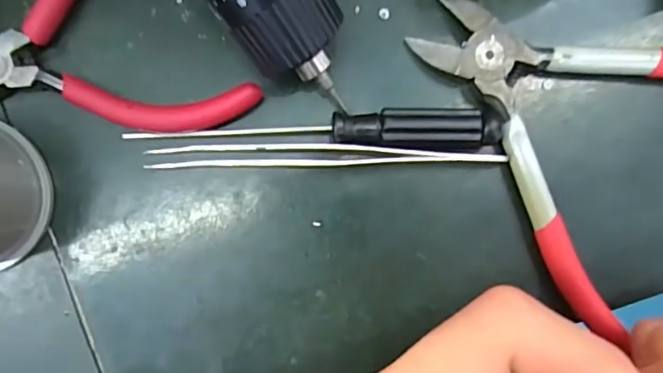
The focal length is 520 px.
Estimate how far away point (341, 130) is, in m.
0.18
